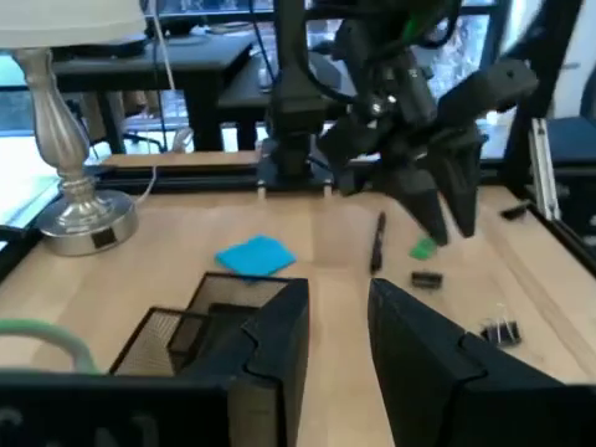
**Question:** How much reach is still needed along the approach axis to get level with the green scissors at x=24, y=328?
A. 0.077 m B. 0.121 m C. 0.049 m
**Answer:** A.

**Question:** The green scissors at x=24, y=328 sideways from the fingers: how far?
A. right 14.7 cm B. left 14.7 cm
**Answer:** B.

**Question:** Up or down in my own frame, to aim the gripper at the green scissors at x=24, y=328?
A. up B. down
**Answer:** B.

